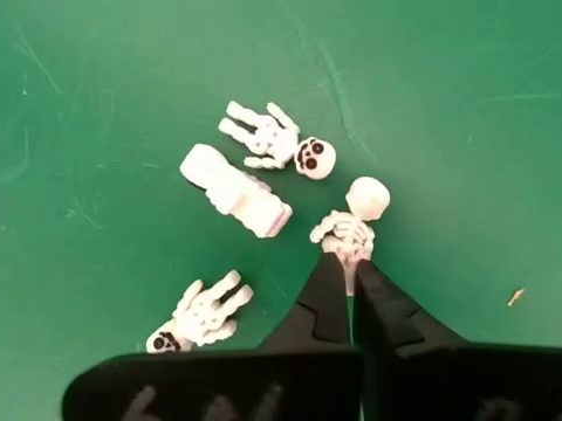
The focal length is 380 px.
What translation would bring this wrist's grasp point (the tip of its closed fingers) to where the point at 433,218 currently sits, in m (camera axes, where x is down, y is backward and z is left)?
(-0.016, -0.019, -0.034)

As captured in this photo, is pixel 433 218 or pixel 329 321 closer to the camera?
pixel 329 321

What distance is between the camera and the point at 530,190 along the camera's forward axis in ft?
0.40

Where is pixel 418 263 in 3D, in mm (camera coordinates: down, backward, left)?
(19, -128, -48)

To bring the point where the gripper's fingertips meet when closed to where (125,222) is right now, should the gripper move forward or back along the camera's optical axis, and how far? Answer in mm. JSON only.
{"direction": "forward", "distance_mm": 29}

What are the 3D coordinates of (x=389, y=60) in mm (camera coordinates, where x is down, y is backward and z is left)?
(-51, -126, -37)

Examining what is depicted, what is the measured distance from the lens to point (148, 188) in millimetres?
135

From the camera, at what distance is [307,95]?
129 mm

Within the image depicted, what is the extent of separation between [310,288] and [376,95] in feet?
0.25

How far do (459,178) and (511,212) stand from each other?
2.1 centimetres

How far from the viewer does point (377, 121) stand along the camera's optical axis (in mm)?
127

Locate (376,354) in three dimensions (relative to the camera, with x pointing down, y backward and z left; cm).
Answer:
(2.7, -6.8, -1.8)

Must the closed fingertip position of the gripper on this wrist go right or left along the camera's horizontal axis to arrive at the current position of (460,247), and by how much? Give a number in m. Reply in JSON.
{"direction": "right", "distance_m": 0.043}

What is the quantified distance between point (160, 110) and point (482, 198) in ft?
0.38

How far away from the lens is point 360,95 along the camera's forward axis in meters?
0.13

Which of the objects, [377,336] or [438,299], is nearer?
[377,336]

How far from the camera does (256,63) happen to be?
0.13 metres

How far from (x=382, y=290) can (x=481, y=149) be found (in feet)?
0.25

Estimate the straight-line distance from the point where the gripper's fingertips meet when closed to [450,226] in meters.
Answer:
0.04

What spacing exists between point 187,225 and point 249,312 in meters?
0.04

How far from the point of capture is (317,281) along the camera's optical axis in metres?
0.09

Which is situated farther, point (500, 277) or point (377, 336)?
point (500, 277)

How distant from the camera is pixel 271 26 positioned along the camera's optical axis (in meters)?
0.13

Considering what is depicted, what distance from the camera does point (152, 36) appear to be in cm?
13.3

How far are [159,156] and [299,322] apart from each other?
0.09 meters
